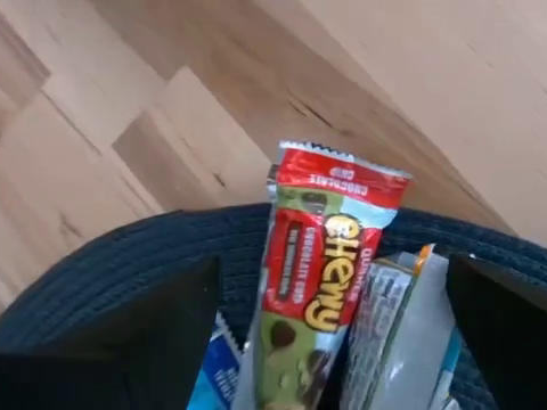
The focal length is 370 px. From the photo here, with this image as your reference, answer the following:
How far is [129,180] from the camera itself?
145 millimetres

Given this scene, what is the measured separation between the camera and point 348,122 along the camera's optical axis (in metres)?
0.120

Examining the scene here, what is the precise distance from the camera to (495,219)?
0.356 feet

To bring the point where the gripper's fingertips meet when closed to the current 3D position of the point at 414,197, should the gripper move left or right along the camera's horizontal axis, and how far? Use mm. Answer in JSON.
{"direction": "right", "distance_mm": 26}

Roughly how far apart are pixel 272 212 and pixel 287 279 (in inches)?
0.74

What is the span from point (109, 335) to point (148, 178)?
87 millimetres

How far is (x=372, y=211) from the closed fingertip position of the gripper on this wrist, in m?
0.022

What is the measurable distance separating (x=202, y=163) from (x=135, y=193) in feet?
0.099

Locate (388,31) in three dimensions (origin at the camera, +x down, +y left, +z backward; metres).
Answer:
(-0.055, -0.036, -0.115)

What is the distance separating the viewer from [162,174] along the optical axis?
0.141m

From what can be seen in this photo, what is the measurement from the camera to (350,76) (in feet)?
0.390

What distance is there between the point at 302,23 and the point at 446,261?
8.8 centimetres

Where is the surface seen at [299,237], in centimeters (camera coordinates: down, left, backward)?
(0.9, -0.7, -9.8)

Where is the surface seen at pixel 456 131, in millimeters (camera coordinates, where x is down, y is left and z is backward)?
(-23, -57, -110)

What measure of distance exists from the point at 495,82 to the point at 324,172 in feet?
0.201

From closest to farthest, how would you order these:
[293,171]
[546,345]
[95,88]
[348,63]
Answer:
[546,345], [293,171], [348,63], [95,88]

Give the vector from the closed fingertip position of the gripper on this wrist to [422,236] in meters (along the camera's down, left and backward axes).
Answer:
(-0.009, -0.029, -0.006)

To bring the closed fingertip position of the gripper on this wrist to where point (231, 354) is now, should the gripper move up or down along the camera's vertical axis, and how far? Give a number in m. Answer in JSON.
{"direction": "down", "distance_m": 0.034}

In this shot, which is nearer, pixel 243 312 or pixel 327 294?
pixel 327 294

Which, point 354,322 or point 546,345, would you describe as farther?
point 354,322

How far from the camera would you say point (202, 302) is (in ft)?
0.298

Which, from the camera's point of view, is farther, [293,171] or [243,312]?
[243,312]

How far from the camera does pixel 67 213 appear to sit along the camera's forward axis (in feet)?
0.504

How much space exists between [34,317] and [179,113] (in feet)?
0.346

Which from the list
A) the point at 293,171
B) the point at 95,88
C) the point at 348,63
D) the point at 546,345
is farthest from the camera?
the point at 95,88

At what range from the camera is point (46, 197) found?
156mm

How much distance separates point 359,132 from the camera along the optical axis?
11.9cm
